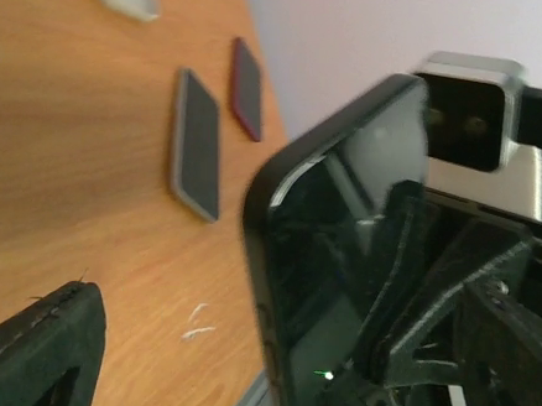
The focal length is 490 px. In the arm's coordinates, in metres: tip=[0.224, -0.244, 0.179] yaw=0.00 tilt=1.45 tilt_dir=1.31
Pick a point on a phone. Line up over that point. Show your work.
Phone: pixel (342, 254)
Spot straight below the gripper: (269, 312)
Gap right in the image ≈ 0.016 m
Gap up in the image ≈ 0.020 m
Image right, in the arm's axes = (cos(yaw), sin(yaw)) = (cos(0.00), sin(0.00)) = (1.000, 0.000)
Image up, in the arm's axes = (-sin(yaw), cos(yaw)) = (0.000, 1.000)
Move = gap right × image right + gap up × image up = 0.016 × (1.000, 0.000) + 0.020 × (0.000, 1.000) = (0.016, 0.020) m
Target = tip + move = (0.224, -0.244) + (0.016, 0.020) = (0.240, -0.224) m
Distance to move = √(0.016² + 0.020²) = 0.026 m
Lined up before moving (within 0.02 m)? 0.026 ≥ 0.02, so no
